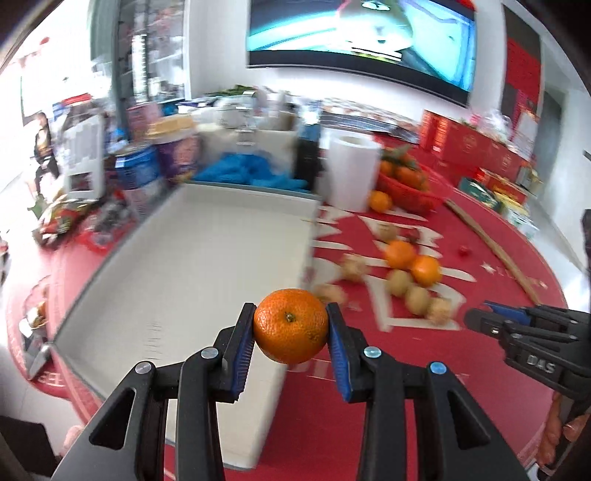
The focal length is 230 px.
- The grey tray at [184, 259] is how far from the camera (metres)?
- That's 0.237 m.
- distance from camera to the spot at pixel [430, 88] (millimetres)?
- It's 1186 mm away.
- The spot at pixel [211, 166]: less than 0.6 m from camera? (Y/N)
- Y.
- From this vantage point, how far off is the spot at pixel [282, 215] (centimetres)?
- 30.1 cm.
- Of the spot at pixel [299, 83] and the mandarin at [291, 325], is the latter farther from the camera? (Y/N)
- N.
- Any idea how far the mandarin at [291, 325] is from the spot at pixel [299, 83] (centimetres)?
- Just about 198.8 cm.
